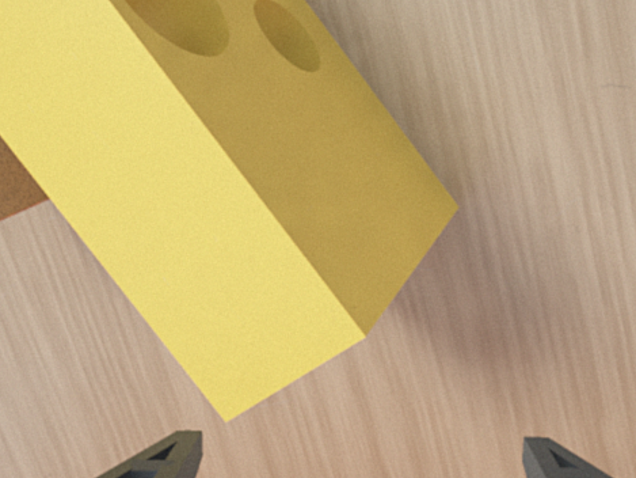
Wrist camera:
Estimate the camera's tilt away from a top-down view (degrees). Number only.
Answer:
31
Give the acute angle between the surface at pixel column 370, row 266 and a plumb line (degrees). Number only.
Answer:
0
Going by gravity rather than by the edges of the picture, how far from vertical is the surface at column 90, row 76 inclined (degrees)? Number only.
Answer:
90
